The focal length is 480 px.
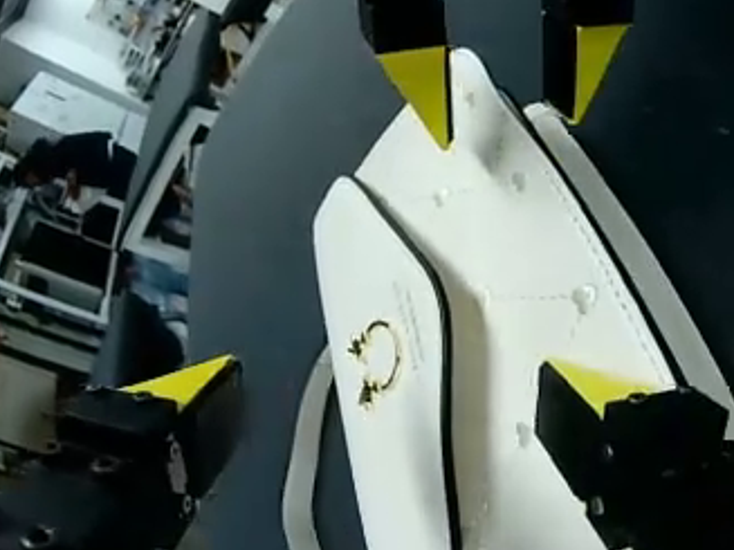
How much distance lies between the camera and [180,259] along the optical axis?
175.5cm

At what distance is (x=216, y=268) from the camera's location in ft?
1.775

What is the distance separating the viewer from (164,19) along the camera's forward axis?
487.4 cm

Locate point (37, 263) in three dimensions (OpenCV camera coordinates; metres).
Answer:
(-2.652, 0.016, 3.166)

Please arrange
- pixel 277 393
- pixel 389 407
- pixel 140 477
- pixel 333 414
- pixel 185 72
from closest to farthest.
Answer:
1. pixel 140 477
2. pixel 389 407
3. pixel 333 414
4. pixel 277 393
5. pixel 185 72

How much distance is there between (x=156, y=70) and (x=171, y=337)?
511.2 centimetres

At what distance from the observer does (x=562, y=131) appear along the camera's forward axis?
0.641 feet

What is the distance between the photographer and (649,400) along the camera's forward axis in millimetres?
76

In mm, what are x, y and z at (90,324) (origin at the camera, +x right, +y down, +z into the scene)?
(-1798, 382, 2737)

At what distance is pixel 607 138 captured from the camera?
180mm

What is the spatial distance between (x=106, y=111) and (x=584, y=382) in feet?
18.984

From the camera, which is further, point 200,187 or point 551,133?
point 200,187

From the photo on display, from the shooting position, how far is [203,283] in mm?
576

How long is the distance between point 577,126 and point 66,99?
5863 mm

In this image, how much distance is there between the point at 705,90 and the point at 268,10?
1566mm

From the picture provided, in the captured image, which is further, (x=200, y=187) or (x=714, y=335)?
(x=200, y=187)

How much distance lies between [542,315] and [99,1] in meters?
6.534

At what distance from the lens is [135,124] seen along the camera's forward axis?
4.767 m

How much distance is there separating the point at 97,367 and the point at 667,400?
145.9 centimetres

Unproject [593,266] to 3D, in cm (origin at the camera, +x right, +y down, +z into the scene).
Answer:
(6.1, -0.1, 11.9)

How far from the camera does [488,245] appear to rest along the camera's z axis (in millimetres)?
156

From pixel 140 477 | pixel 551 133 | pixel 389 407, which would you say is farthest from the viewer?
pixel 551 133
